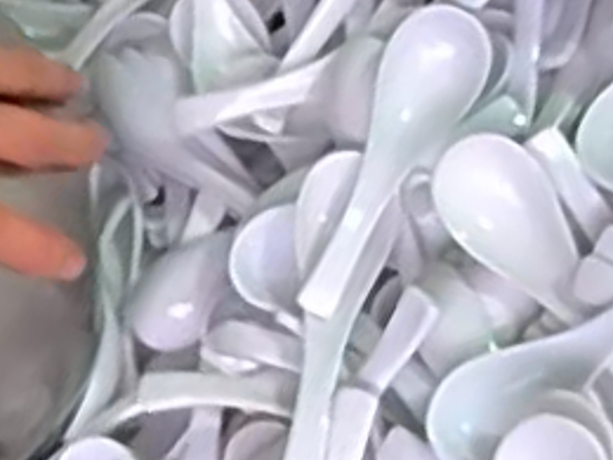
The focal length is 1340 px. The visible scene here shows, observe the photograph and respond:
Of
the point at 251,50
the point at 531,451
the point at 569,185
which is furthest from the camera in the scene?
the point at 251,50

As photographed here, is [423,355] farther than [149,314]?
No

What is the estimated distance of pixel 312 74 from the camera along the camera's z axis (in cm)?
51.3

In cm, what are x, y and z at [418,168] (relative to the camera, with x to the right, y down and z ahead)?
(4.0, -2.2, 47.7)

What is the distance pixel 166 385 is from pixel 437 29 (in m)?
0.157

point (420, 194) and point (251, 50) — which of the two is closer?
point (420, 194)

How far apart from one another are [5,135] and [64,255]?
4.6 cm

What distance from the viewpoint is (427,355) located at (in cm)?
46.2

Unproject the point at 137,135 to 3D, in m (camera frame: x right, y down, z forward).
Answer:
(-0.070, -0.039, 0.559)

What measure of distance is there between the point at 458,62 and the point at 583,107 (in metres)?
0.048

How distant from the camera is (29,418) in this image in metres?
0.514

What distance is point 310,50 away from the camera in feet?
1.738

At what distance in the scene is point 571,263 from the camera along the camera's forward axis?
439 millimetres

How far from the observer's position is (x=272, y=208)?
0.488 metres

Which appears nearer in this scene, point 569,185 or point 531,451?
point 531,451

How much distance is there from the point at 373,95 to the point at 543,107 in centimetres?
6.4

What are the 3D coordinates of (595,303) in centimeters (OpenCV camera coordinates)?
(9.3, 2.4, 43.1)

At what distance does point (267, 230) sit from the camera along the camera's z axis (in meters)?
0.486

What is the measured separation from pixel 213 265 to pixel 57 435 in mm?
90

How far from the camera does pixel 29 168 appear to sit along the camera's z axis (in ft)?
1.504

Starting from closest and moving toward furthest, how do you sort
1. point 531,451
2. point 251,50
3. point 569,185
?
1. point 531,451
2. point 569,185
3. point 251,50

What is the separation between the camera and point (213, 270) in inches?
21.75

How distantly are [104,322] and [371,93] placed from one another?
0.489 feet
